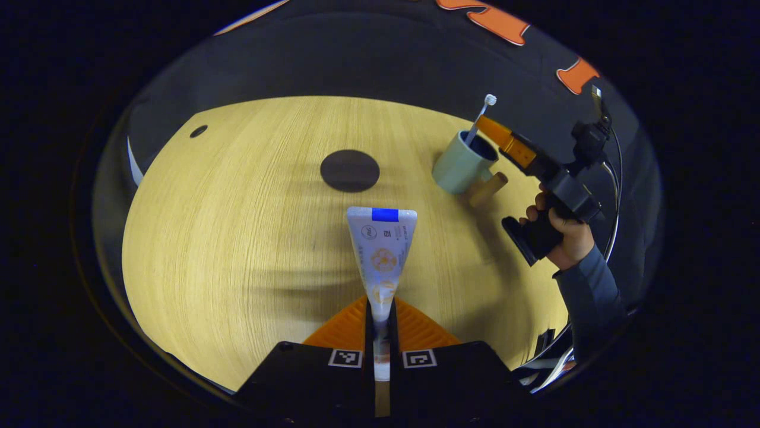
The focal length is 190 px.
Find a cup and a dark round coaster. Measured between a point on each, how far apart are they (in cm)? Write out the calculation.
Cup: pixel (468, 170), depth ≈ 24.9 cm
Dark round coaster: pixel (349, 170), depth ≈ 27.1 cm
Offset across the image ≈ 17.5 cm
Depth offset = 27.1 - 24.9 = 2.2 cm
Straight-line distance = √(offset across the image² + depth offset²) = √(17.5² + 2.2²) = 17.6 cm
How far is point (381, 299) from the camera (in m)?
0.101
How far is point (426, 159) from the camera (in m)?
0.327
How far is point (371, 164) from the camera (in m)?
0.286
